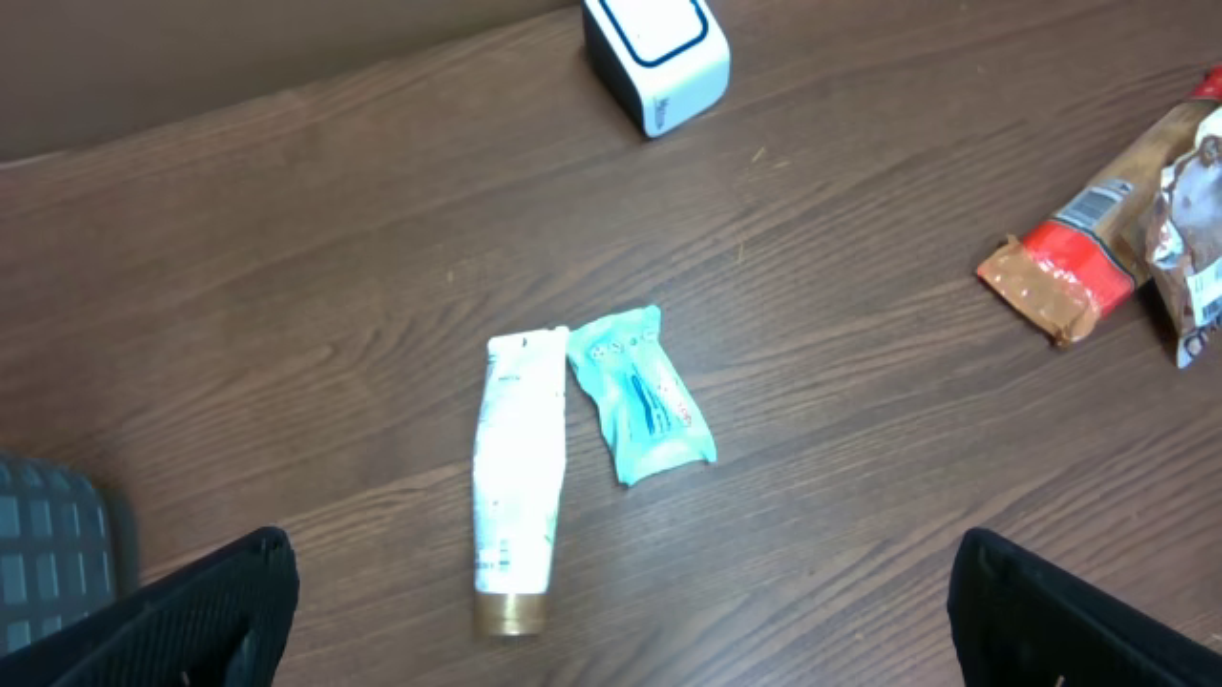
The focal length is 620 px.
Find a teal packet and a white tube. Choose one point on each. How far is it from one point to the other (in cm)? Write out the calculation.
Teal packet: at (655, 430), depth ≈ 45.3 cm
White tube: at (520, 436), depth ≈ 44.7 cm
Offset across the image ≈ 9.8 cm
Depth offset = 45.3 - 44.7 = 0.6 cm
Total distance = sqrt(offset across the image^2 + depth offset^2) = sqrt(9.8^2 + 0.6^2) = 9.8 cm
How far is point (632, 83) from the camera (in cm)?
50.2
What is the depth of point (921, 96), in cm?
56.4
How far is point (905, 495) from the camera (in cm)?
46.4
